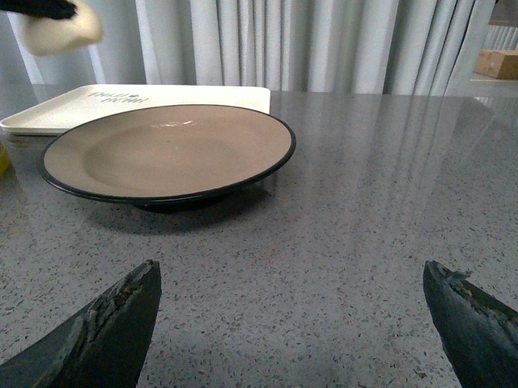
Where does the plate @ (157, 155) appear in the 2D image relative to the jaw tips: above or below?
above
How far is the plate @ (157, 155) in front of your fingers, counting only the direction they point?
24.2 cm
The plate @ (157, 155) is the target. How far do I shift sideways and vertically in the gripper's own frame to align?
11.7 cm left; 6.3 cm down
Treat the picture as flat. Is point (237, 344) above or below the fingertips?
below
